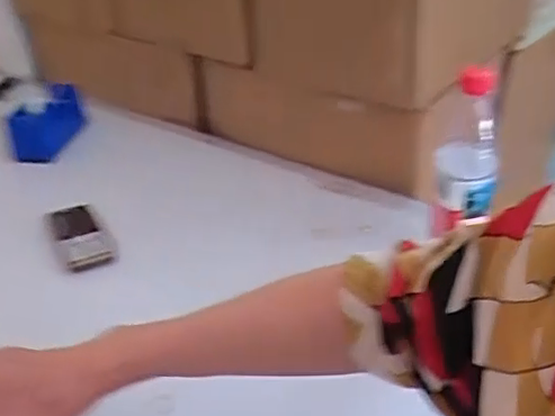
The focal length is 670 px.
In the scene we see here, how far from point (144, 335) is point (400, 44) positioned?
771mm

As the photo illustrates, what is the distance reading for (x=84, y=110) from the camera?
46.16 inches

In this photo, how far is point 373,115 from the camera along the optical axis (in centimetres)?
108.3

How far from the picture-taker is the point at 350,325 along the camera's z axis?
434 millimetres

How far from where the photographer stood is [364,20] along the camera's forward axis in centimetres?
88.2

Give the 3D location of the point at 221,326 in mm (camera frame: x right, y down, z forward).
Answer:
(-38, 80, 449)

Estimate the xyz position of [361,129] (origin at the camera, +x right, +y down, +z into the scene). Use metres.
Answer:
(0.141, -0.130, 1.116)

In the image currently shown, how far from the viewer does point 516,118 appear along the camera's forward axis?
1.42 meters

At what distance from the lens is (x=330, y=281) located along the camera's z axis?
0.44 meters

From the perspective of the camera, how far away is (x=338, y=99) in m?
1.02

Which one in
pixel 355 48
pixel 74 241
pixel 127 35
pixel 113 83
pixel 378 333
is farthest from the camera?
pixel 113 83

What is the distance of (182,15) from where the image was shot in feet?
2.87

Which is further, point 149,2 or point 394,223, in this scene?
point 149,2

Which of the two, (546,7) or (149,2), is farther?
(546,7)

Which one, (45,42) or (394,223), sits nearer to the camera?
(394,223)

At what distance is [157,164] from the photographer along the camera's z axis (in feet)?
3.71

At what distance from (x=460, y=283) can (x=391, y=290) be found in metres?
0.10

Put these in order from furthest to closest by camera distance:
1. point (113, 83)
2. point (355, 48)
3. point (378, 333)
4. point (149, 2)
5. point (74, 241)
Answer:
point (113, 83) > point (149, 2) > point (355, 48) > point (74, 241) > point (378, 333)

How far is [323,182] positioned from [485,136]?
34.6 cm

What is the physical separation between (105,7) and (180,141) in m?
0.26

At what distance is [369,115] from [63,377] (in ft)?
2.45

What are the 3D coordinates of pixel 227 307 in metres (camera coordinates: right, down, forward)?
(-0.034, 0.068, 0.456)

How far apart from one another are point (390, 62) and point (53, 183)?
23.02 inches
